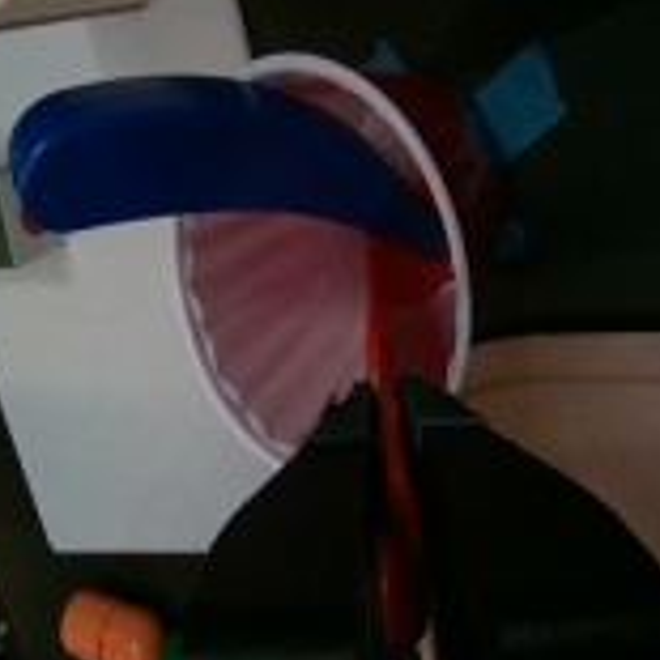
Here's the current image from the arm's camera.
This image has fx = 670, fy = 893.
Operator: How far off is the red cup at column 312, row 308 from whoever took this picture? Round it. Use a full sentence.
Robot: From the viewpoint of this photo, the red cup at column 312, row 308 is 26 cm away.
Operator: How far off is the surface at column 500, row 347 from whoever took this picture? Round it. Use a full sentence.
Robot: From the viewpoint of this photo, the surface at column 500, row 347 is 29 cm away.
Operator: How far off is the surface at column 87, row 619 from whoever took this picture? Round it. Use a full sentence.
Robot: From the viewpoint of this photo, the surface at column 87, row 619 is 49 cm away.
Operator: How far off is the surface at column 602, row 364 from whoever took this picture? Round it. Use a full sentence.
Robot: From the viewpoint of this photo, the surface at column 602, row 364 is 27 cm away.
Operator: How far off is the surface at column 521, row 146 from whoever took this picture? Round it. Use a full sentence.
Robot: From the viewpoint of this photo, the surface at column 521, row 146 is 27 cm away.
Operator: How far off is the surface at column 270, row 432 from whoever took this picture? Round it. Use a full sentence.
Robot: From the viewpoint of this photo, the surface at column 270, row 432 is 24 cm away.
